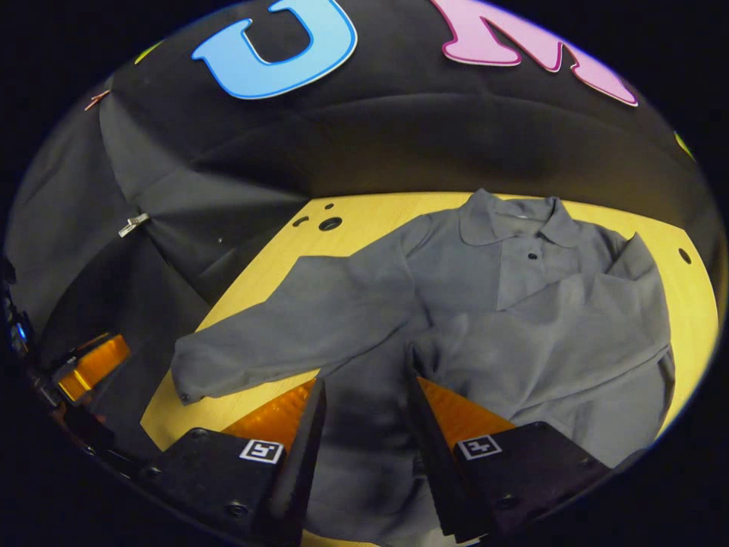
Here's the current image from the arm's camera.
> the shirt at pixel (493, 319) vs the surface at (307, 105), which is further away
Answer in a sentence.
Of the shirt at pixel (493, 319) and the surface at (307, 105), the one sitting further away is the surface at (307, 105).
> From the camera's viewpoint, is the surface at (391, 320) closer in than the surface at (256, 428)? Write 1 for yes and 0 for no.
0
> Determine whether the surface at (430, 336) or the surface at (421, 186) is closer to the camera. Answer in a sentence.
Of the surface at (430, 336) and the surface at (421, 186), the lower depth value goes to the surface at (430, 336).
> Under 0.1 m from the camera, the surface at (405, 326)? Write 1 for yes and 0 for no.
0
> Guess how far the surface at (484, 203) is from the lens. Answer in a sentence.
The surface at (484, 203) has a depth from the camera of 0.395 m.
